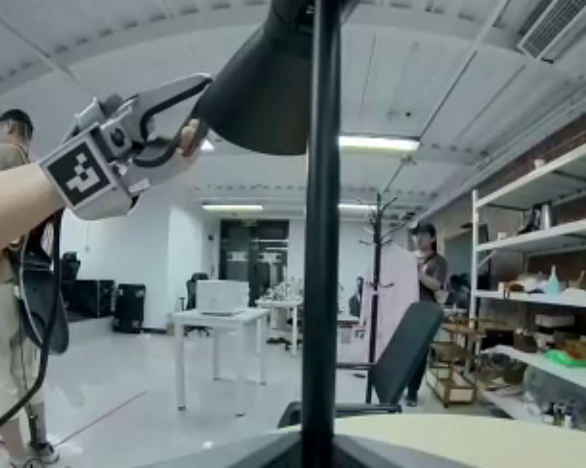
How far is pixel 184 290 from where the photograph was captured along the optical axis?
5.180 meters

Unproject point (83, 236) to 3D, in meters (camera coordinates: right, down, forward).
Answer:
(-4.107, -0.100, 5.135)

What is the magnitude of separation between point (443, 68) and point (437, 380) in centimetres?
288.8

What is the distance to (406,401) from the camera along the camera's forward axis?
2211mm

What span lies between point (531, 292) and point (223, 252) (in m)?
4.385

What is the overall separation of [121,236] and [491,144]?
6.039 m

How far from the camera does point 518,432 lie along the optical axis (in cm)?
39.5

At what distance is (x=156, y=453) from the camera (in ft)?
4.612

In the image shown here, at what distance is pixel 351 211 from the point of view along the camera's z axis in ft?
15.426

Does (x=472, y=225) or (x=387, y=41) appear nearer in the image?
(x=387, y=41)

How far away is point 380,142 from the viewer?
9.543ft

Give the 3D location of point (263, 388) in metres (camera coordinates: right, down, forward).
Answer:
(-0.315, 1.488, 2.545)

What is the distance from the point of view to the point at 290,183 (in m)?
4.886

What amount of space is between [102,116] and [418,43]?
2.476 meters

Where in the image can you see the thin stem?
[315, 290]

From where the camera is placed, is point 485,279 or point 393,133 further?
point 393,133

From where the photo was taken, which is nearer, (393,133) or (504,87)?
(504,87)

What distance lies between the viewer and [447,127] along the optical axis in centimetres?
311.8
